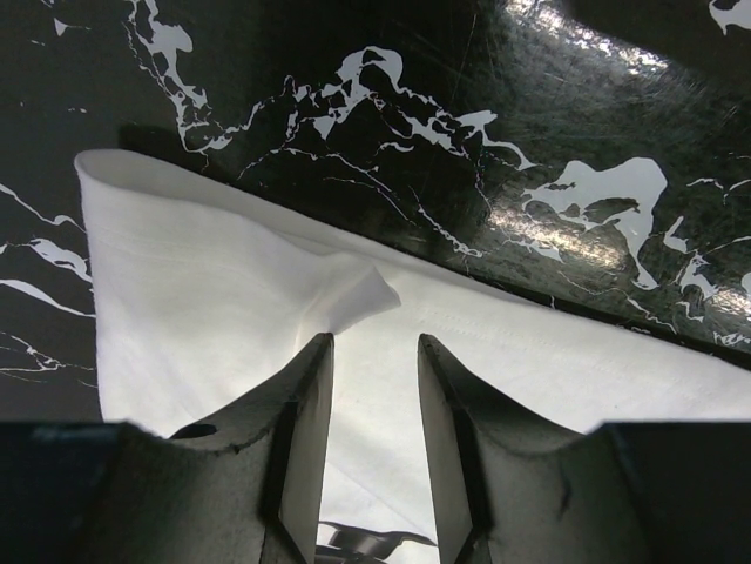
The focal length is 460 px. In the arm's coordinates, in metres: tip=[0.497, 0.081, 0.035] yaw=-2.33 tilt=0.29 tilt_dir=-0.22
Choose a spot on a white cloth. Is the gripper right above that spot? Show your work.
White cloth: at (217, 281)
Spot straight below the gripper: (383, 309)
Gap right in the image ≈ -0.056 m
Gap up in the image ≈ 0.013 m
Image right, in the arm's axes = (cos(yaw), sin(yaw)) = (cos(-2.33), sin(-2.33)) = (-0.688, -0.725)
Image up, in the arm's axes = (-sin(yaw), cos(yaw)) = (0.725, -0.688)
Move = gap right × image right + gap up × image up = -0.056 × (-0.688, -0.725) + 0.013 × (0.725, -0.688) = (0.048, 0.032) m
New position = tip + move = (0.497, 0.081) + (0.048, 0.032) = (0.545, 0.113) m
Distance to move = √(0.048² + 0.032²) = 0.058 m
Lined up (within 0.02 m)? 0.058 ≥ 0.02, so no
